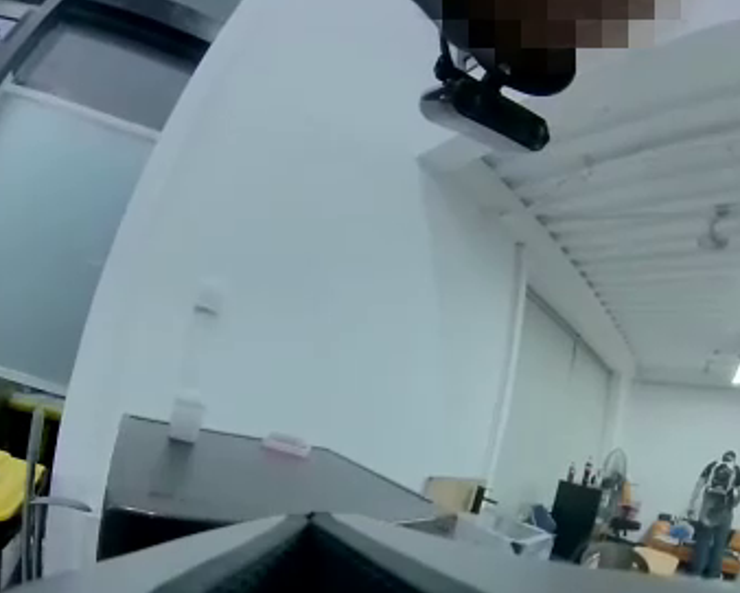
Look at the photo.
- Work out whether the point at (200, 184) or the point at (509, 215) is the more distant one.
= point at (509, 215)
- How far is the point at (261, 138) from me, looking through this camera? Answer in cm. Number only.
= 123
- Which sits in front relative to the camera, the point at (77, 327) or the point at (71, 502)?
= point at (71, 502)
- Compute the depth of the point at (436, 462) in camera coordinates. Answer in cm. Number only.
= 166
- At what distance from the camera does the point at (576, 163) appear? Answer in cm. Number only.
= 180
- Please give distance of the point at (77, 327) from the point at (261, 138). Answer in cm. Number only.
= 104
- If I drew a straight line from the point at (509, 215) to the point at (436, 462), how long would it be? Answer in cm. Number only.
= 158
